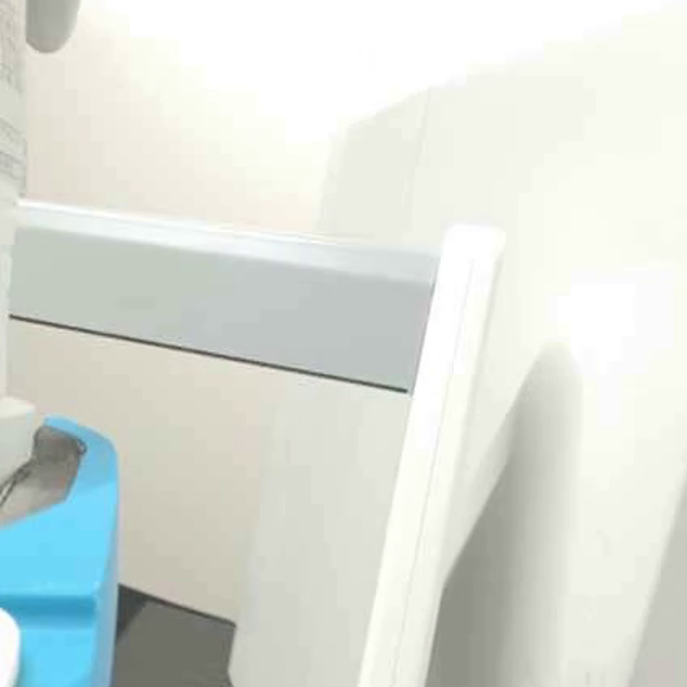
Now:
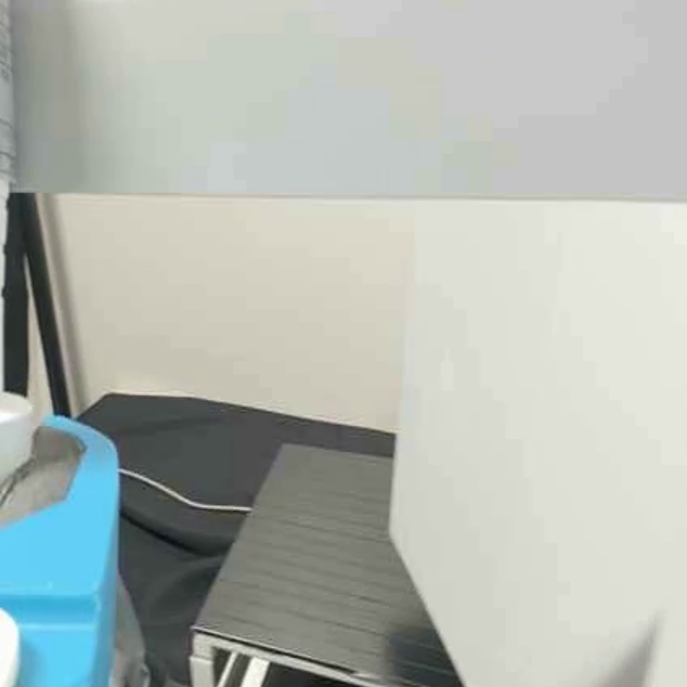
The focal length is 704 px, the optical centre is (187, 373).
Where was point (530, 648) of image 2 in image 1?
out of view
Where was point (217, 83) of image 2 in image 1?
[180, 295]
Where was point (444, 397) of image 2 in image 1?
[282, 546]
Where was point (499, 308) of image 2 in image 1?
[322, 477]
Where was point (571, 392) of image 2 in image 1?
[356, 530]
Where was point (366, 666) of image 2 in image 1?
out of view
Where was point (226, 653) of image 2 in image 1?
out of view
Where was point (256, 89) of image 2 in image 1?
[199, 302]
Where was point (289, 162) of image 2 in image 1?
[209, 338]
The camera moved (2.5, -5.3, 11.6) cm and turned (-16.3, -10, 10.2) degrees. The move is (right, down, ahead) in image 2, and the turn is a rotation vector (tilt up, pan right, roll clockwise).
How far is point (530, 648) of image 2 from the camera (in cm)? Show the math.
Same point in image 1: out of view, so can't triangulate
Depth by eye ≈ 29.7 cm
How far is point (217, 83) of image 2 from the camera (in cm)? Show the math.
Same point in image 1: (180, 295)
Lens distortion: small
With the camera's turn undone = (180, 295) rotated by (16.3, 10, -10.2) degrees = (274, 69)
Disparity in x = 274 - 217 = 57 px
Pixels from centre = 274 - 187 = 87 px
Depth = (focal length · move right - pixels from centre · move ahead) / disparity = (704 · 2.5 - 87 · 11.6) / 57 = (1760 - 1009.2) / 57 = 750.8 / 57 = 13.2 cm
